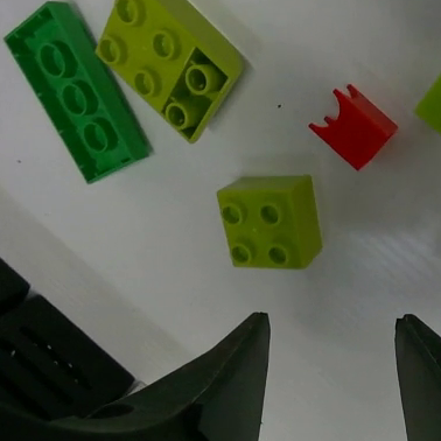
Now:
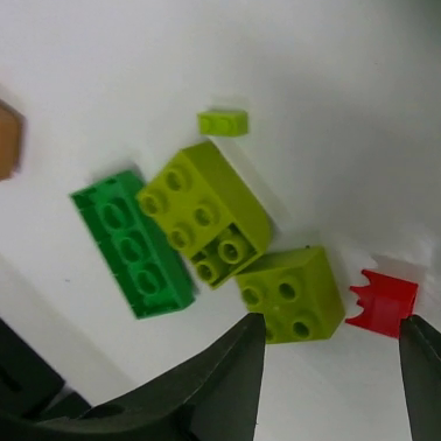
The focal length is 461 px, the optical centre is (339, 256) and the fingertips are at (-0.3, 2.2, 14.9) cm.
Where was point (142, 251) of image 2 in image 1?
[88, 101]
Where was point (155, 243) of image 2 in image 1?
[100, 87]
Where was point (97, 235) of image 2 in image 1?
[37, 85]
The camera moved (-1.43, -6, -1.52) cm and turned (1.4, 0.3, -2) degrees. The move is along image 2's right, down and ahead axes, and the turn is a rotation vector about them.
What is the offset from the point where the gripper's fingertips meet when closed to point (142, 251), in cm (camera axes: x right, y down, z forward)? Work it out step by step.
Match in image 1: (88, 101)
Lens distortion: small
With the camera's turn undone = (88, 101) rotated by (-1.4, -0.3, 2) degrees = (92, 104)
Shift in y = 104 − 251 = -147 px
Pixels from centre = 104 − 256 = -152 px
Depth = (focal length × move down − pixels from centre × move ahead) / shift = (461 × (-6) − (-152) × (-1.52)) / (-147) = (-2766 − 231.04) / (-147) = -2997.04 / (-147) = 20.4 cm
Right of the camera = (x − centre x) × depth / focal length = (142 − 339) × 20.4 / 461 = -8.7 cm
Down from the camera = (y − centre y) × depth / focal length = (251 − 256) × 20.4 / 461 = -0.2 cm
From the fingertips = (right, down, depth) − fingertips = (-8.7, -0.2, 20.4) − (-0.3, 2.2, 14.9) = (-8.4, -2.4, 5.5) cm
Between the fingers? no
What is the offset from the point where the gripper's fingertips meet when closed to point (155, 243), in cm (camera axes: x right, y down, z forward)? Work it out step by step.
Match in image 1: (100, 87)
Lens distortion: small
With the camera's turn undone = (100, 87) rotated by (-1.4, -0.3, 2) degrees = (105, 91)
Shift in y = 91 − 243 = -152 px
Pixels from centre = 91 − 256 = -165 px
Depth = (focal length × move down − pixels from centre × move ahead) / shift = (461 × (-6) − (-165) × (-1.52)) / (-152) = (-2766 − 250.8) / (-152) = -3016.8 / (-152) = 19.8 cm
Right of the camera = (x − centre x) × depth / focal length = (155 − 339) × 19.8 / 461 = -7.9 cm
Down from the camera = (y − centre y) × depth / focal length = (243 − 256) × 19.8 / 461 = -0.6 cm
From the fingertips = (right, down, depth) − fingertips = (-7.9, -0.6, 19.8) − (-0.3, 2.2, 14.9) = (-7.6, -2.8, 4.9) cm
Between the fingers? no
